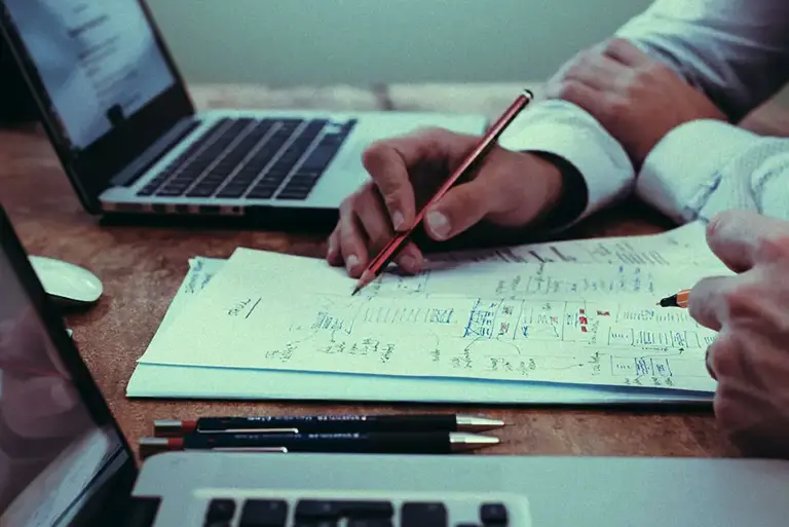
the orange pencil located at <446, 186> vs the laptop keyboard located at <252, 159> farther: the laptop keyboard
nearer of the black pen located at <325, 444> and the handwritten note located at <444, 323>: the black pen
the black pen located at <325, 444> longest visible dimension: 14 cm
